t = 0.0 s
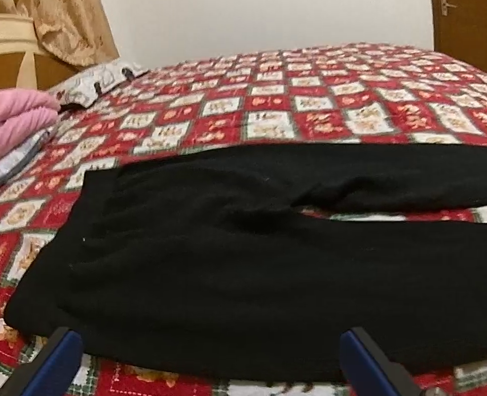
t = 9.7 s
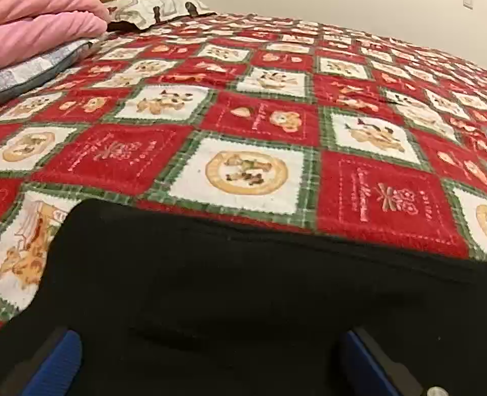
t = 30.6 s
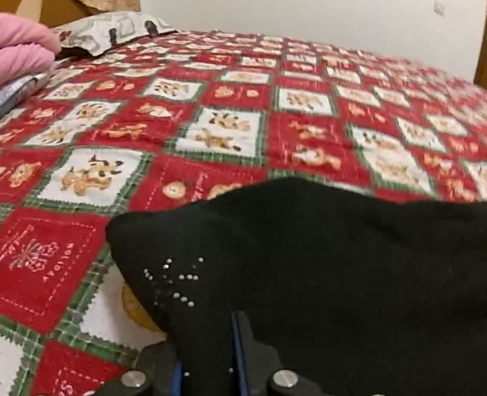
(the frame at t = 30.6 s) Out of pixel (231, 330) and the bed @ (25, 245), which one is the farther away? the bed @ (25, 245)
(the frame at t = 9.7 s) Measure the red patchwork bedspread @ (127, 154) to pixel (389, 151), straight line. 8.2 inches
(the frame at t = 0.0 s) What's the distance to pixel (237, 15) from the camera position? 80.4 inches
